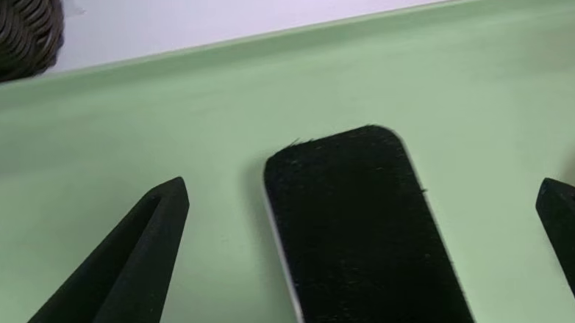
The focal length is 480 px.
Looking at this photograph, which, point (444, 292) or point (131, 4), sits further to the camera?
point (131, 4)

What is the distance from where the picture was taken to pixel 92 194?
21.0 cm

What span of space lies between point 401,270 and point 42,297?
0.469ft

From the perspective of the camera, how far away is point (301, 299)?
15.5 centimetres

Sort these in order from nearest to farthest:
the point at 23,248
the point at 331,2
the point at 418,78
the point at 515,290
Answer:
the point at 515,290
the point at 23,248
the point at 418,78
the point at 331,2

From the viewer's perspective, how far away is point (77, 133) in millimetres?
223

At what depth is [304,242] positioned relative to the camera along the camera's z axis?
0.16 m

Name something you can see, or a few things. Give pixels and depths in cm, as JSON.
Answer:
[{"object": "black bar", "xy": [380, 291], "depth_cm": 15.4}, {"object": "green tray", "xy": [76, 114], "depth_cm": 22.7}]

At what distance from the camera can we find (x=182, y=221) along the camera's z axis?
118mm

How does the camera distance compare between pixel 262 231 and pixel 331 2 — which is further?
pixel 331 2

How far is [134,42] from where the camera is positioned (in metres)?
0.25

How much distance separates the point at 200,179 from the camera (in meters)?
0.21

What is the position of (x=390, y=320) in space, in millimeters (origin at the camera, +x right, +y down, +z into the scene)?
(34, 52, 150)

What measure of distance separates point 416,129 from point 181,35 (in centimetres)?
12.5

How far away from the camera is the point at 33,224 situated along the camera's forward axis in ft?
0.68

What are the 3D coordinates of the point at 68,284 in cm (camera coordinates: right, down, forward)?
(-3.8, 2.1, 8.3)

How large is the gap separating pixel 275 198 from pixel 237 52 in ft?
0.29

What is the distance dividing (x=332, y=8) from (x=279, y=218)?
12.9 cm
